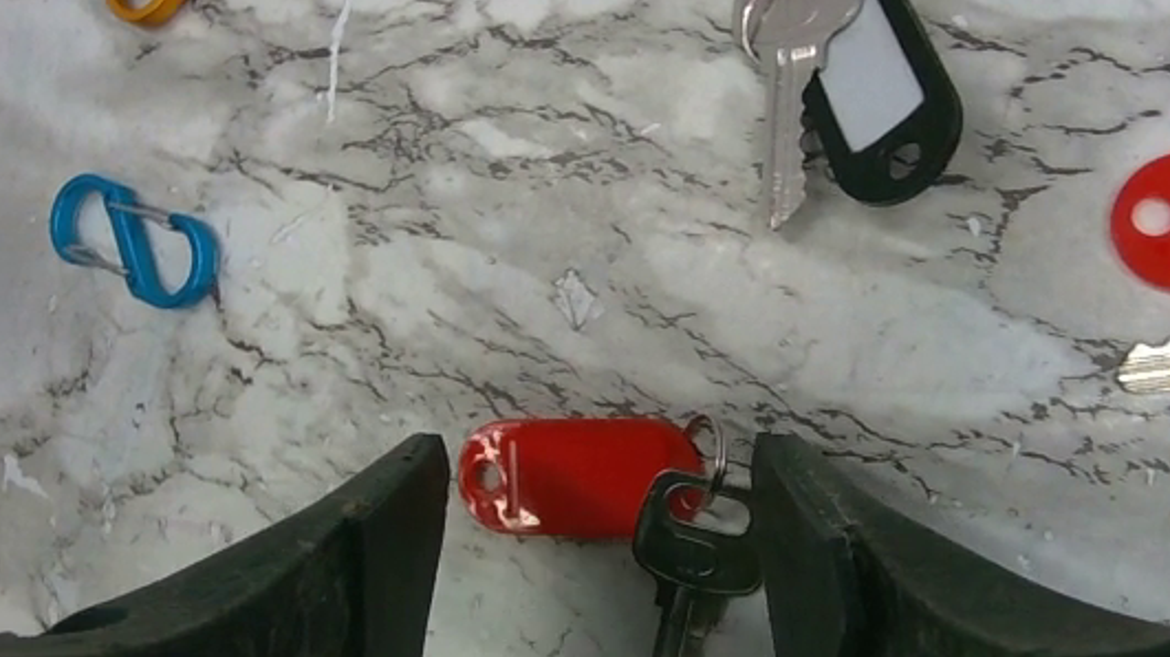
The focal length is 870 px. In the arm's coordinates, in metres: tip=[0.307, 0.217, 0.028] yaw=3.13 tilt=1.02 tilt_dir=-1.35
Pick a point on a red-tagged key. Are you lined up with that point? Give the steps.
Red-tagged key: pixel (690, 583)
Spot straight below the gripper: (618, 448)
Error right in the image ≈ 0.013 m
Error up in the image ≈ -0.024 m
Image right, in the arm's axes = (cos(yaw), sin(yaw)) = (cos(3.13), sin(3.13)) = (-1.000, 0.012)
Image up, in the arm's axes = (-sin(yaw), cos(yaw)) = (-0.012, -1.000)
Move = error right · image right + error up · image up = 0.013 · (-1.000, 0.012) + (-0.024) · (-0.012, -1.000) = (-0.013, 0.024) m
Target = tip + move = (0.307, 0.217) + (-0.013, 0.024) = (0.294, 0.241) m
Length of the move = √((-0.013)² + 0.024²) = 0.027 m
Lined up (within 0.02 m)? 0.027 ≥ 0.02, so no
